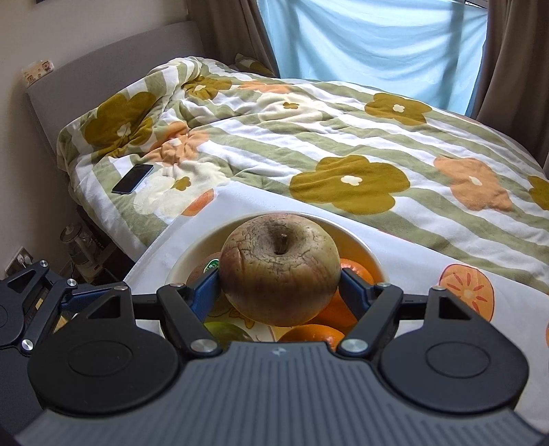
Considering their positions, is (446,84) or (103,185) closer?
(103,185)

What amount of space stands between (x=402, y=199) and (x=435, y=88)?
1034 mm

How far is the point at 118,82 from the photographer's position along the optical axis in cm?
90.2

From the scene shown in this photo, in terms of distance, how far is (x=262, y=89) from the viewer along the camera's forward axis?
1010mm

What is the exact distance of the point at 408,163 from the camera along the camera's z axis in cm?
66.3

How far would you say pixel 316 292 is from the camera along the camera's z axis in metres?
0.11

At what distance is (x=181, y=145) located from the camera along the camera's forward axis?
0.81 metres

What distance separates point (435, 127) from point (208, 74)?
3.651ft

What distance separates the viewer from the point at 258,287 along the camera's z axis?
0.11 meters

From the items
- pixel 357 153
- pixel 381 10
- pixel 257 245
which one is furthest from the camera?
pixel 381 10

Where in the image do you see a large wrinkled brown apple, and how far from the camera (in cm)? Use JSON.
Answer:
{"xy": [280, 271], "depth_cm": 11.2}

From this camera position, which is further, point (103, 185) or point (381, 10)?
point (381, 10)

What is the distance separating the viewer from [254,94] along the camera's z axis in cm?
98.6

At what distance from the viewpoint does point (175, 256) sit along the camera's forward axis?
27.1 centimetres

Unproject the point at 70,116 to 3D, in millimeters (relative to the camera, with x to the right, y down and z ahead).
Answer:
(-848, -388, 734)

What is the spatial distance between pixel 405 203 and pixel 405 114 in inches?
21.54

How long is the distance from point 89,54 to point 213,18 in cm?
83.4

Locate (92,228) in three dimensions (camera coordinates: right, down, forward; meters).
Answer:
(-0.894, 0.086, 1.000)
